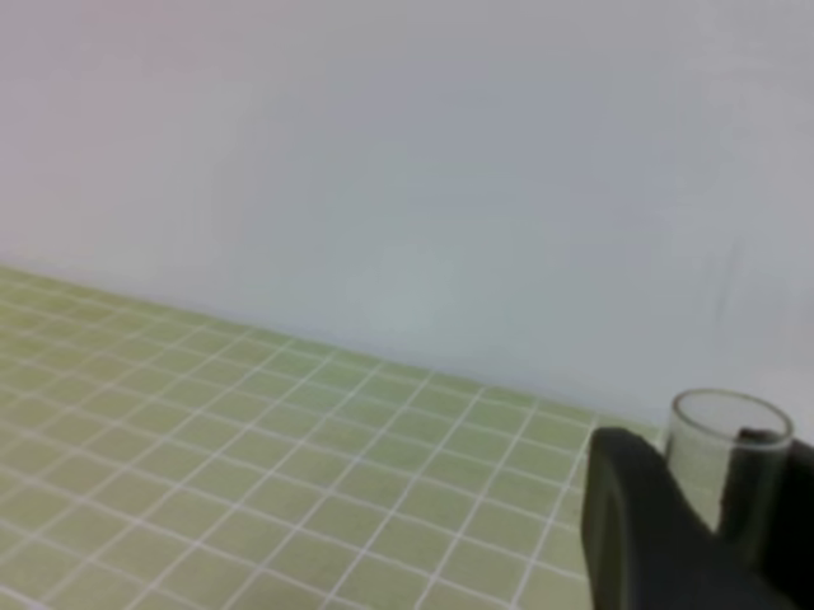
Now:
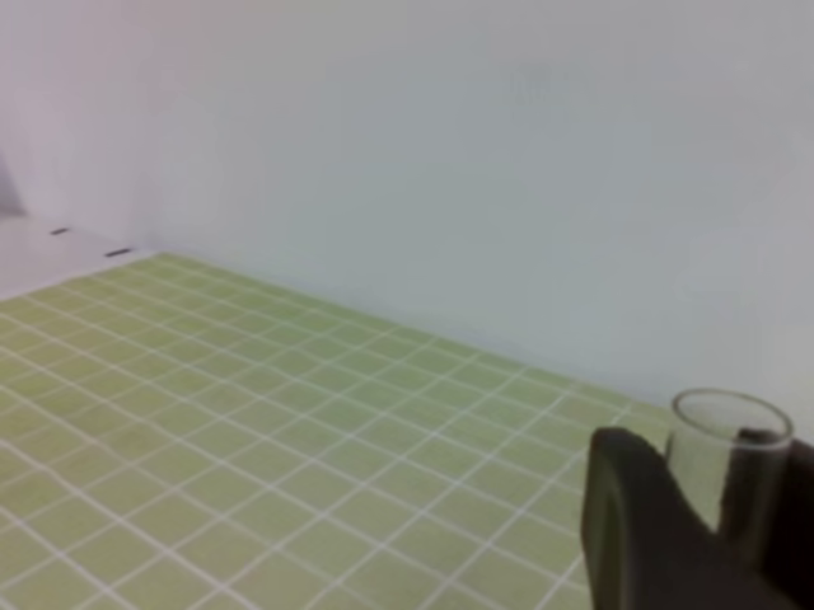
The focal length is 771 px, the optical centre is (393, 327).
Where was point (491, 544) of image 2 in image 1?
[301, 526]
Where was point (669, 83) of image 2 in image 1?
[432, 87]
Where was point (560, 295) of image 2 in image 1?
[359, 282]
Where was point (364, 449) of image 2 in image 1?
[179, 450]
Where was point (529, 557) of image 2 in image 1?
[335, 533]
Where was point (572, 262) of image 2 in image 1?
[367, 251]
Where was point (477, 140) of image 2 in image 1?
[268, 139]
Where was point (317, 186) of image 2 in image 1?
[114, 184]
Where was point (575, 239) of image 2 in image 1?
[367, 230]
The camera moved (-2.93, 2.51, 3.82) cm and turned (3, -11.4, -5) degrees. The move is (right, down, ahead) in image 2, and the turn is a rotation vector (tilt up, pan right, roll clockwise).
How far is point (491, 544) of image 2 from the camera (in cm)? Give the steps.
Match in image 1: (301, 526)
Lens distortion: small
With the camera's turn undone = (301, 526) rotated by (-3, 11.4, 5) degrees = (436, 566)
Parallax in x = 436 - 491 = -55 px
Pixels from centre = 436 - 393 = 43 px
Depth = (focal length * move right - pixels from centre * move ahead) / parallax = (771 * (-2.93) - 43 * 3.82) / (-55) = (-2259.03 - 164.26) / (-55) = -2423.29 / (-55) = 44.1 cm
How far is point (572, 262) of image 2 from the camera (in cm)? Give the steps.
Match in image 1: (367, 251)
Lens distortion: small
With the camera's turn undone = (367, 251) rotated by (-3, 11.4, 5) degrees = (526, 296)
Parallax in x = 526 - 572 = -46 px
Pixels from centre = 526 - 393 = 133 px
Depth = (focal length * move right - pixels from centre * move ahead) / parallax = (771 * (-2.93) - 133 * 3.82) / (-46) = (-2259.03 - 508.06) / (-46) = -2767.09 / (-46) = 60.2 cm
